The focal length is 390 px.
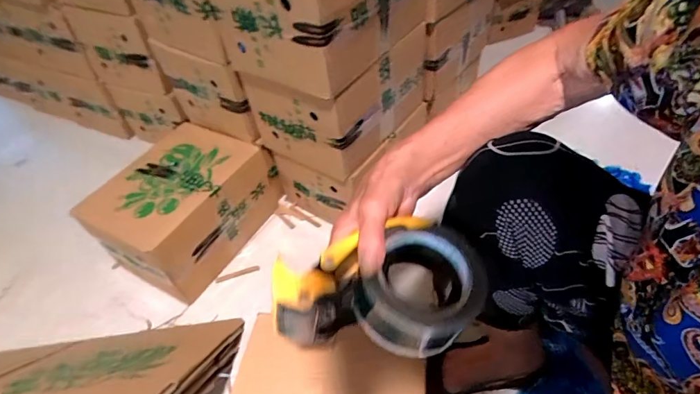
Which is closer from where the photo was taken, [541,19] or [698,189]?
[698,189]

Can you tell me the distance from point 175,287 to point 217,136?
12.27 inches

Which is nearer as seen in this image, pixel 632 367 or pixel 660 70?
pixel 660 70

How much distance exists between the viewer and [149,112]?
1.017m

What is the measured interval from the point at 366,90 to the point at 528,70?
1.073ft

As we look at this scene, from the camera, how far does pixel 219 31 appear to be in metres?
0.630

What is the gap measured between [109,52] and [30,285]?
20.82 inches

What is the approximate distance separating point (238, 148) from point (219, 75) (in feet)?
0.495

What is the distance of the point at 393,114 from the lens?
2.540 feet

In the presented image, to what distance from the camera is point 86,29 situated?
0.908 meters

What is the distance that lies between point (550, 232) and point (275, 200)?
70.6cm

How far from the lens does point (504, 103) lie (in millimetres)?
382

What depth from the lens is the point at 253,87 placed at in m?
0.692

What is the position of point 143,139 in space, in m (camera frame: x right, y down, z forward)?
(-0.575, -0.161, 1.130)

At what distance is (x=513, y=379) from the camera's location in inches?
23.14

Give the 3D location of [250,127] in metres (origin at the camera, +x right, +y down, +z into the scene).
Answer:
(-0.192, -0.136, 0.782)

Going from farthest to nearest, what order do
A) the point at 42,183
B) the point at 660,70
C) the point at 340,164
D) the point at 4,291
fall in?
1. the point at 42,183
2. the point at 4,291
3. the point at 340,164
4. the point at 660,70

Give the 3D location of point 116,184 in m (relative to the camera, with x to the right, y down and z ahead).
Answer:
(-0.439, -0.023, 0.763)

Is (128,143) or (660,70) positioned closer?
(660,70)

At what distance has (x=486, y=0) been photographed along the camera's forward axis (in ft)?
2.970

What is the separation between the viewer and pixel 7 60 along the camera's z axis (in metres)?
1.143

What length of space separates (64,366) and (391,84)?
67.3cm

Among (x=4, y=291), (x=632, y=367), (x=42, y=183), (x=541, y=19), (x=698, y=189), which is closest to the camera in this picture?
(x=698, y=189)
